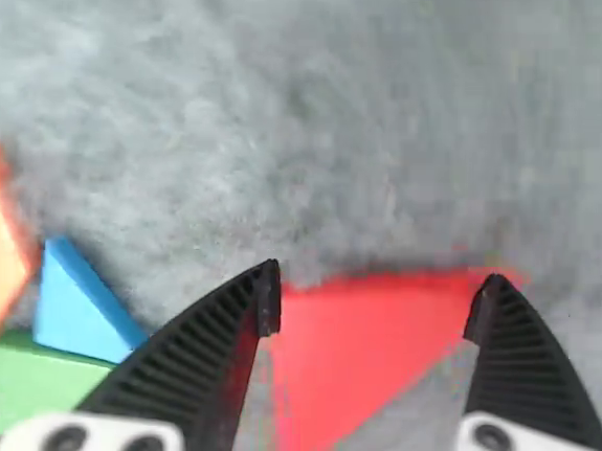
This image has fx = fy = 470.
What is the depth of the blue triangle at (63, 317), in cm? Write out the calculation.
Actual span: about 2.6 cm
Edge pixels: (35, 341), (104, 284)
Span in the image = sqrt((104 - 35)^2 + (341 - 284)^2) = 89 px
Depth = focal length * actual span / span in the image = 470 * 2.6 / 89 = 13.7 cm
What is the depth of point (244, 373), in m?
0.106
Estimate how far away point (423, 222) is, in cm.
13.1
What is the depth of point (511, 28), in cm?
11.5
